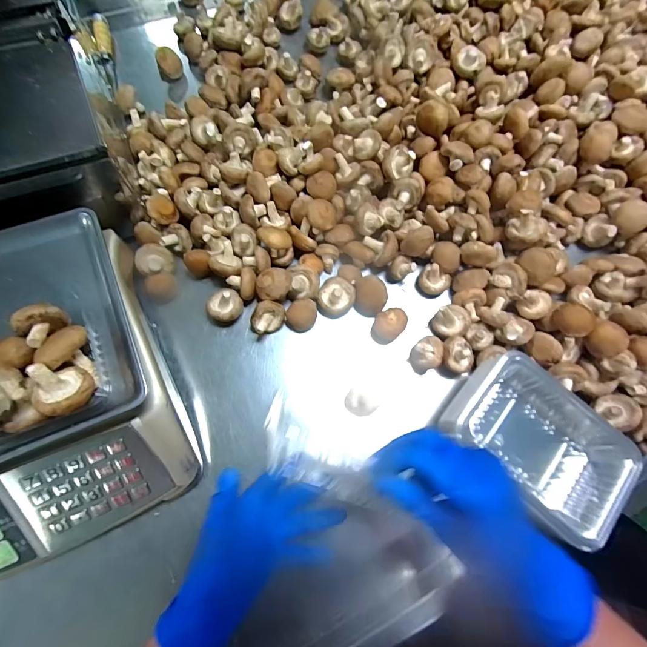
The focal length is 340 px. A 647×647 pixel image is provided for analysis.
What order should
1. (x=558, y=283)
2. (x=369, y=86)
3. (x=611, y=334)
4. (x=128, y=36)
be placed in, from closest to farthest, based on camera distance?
1. (x=611, y=334)
2. (x=558, y=283)
3. (x=369, y=86)
4. (x=128, y=36)

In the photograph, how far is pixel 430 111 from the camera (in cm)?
52.4

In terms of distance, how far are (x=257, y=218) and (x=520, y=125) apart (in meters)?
0.441

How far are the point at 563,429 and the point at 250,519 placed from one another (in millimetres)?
378

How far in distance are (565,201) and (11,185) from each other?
0.765 meters

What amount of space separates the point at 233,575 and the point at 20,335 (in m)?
0.288

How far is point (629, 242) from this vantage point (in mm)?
555

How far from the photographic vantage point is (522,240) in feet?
1.609

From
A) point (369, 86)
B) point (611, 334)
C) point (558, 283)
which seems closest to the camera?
point (611, 334)

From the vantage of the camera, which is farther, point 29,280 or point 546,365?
point 546,365

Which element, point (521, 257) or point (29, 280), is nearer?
point (29, 280)

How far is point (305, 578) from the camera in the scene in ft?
1.367

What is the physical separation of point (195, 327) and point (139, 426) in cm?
16.0

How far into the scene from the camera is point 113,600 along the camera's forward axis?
1.546ft

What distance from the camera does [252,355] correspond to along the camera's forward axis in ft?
1.570

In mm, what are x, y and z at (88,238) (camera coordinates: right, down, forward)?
(-271, -98, 397)

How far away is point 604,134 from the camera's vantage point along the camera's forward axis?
53.0 cm

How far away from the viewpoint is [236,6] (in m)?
0.716

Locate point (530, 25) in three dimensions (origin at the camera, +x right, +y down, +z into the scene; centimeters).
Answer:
(38.6, -55.4, 64.1)

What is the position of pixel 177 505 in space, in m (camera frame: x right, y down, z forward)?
(-0.177, 0.220, 0.416)

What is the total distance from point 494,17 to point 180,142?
61.3 cm

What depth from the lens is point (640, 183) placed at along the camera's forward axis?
1.925 ft

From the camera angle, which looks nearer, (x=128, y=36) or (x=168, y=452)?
(x=168, y=452)
